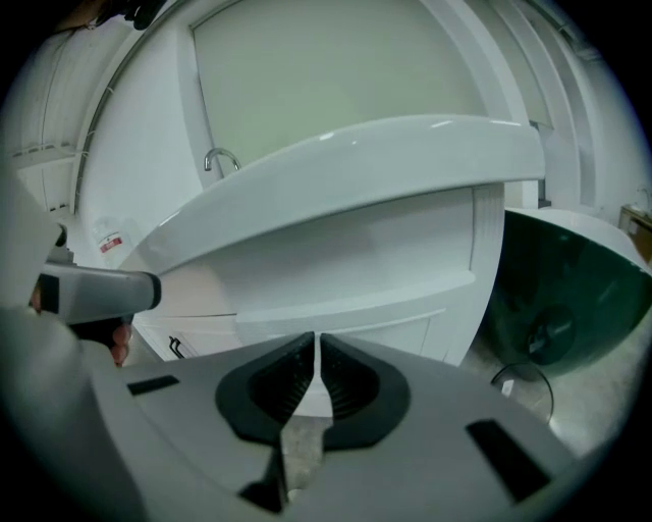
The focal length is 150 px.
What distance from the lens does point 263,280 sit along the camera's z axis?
0.154 m

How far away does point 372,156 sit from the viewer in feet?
0.237

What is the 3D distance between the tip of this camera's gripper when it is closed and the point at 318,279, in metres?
0.055

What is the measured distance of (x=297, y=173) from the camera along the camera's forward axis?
0.079 m

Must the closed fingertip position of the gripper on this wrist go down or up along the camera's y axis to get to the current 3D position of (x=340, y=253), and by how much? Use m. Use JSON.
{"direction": "up", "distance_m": 0.059}

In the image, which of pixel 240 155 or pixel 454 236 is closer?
pixel 454 236

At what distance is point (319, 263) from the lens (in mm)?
142

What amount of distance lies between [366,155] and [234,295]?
0.187 m

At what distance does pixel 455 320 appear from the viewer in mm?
149

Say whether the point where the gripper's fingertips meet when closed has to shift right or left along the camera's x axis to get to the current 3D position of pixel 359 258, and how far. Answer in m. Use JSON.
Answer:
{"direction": "right", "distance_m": 0.039}

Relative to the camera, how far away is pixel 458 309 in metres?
0.143

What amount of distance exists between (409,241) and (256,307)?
0.179 meters

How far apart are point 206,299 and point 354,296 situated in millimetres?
191

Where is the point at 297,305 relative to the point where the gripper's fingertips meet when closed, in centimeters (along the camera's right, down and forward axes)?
(-2.1, -0.3, 5.8)

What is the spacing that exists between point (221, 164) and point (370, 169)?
89.8 centimetres

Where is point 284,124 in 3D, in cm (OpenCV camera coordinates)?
(-17.3, -61.0, 54.9)

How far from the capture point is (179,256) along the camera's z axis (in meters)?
0.109

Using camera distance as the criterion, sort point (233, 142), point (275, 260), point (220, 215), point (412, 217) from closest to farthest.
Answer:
point (220, 215)
point (412, 217)
point (275, 260)
point (233, 142)

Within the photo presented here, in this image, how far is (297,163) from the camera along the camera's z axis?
77 mm

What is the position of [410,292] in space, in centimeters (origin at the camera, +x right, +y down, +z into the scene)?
(8.8, 3.2, 14.2)

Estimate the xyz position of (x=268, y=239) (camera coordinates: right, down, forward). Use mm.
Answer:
(-50, -20, 135)

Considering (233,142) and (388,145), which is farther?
(233,142)

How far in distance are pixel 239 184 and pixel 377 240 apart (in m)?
0.113

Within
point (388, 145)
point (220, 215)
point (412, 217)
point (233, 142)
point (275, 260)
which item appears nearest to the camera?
point (388, 145)

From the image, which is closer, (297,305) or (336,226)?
(336,226)

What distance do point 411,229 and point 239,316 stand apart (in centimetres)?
21.6

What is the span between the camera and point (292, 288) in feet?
0.509
